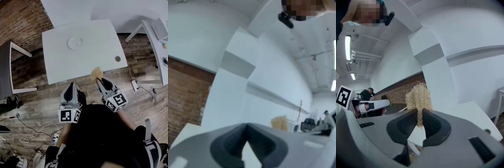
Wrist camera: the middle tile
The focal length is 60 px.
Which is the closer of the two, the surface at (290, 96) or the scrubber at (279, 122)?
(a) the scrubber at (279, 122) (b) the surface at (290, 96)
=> (a)
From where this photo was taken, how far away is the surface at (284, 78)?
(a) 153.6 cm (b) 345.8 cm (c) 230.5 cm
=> (a)
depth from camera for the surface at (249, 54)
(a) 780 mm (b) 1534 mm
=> (a)
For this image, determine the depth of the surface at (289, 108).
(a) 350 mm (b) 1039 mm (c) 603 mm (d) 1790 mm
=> (d)
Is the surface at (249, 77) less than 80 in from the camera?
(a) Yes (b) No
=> (a)
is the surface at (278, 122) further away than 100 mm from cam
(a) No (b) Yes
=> (b)
